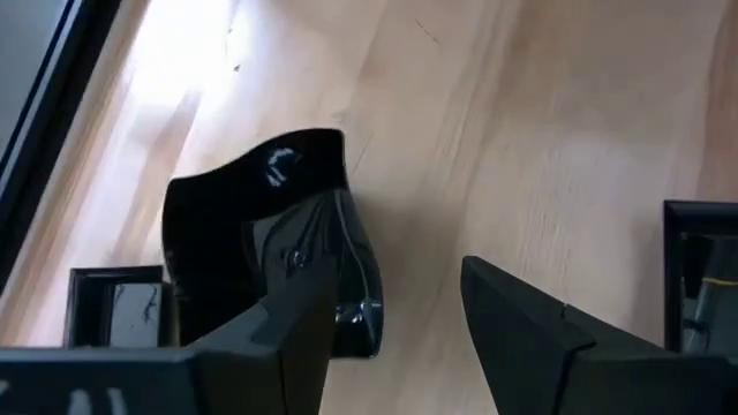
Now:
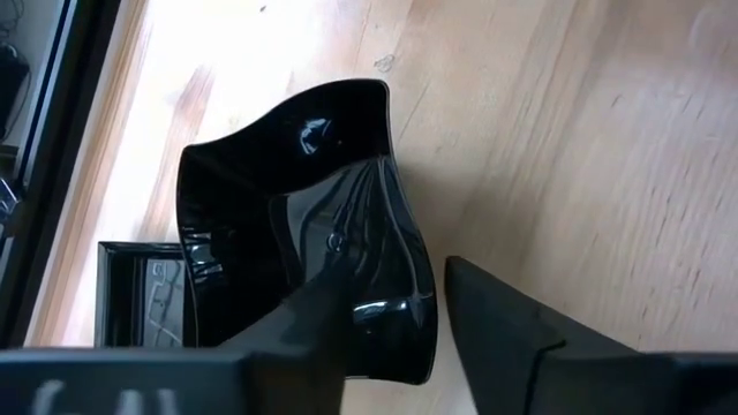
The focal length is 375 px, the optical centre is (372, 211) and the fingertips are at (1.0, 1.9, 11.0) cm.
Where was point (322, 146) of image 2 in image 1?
[288, 181]
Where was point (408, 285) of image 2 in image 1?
[361, 294]
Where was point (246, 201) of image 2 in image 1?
[224, 226]
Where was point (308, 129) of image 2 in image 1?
[280, 167]
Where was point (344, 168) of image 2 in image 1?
[306, 198]
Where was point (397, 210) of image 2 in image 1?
[352, 232]
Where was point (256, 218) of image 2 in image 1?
[232, 241]
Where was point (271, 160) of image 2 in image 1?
[248, 192]
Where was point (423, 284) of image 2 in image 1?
[374, 293]
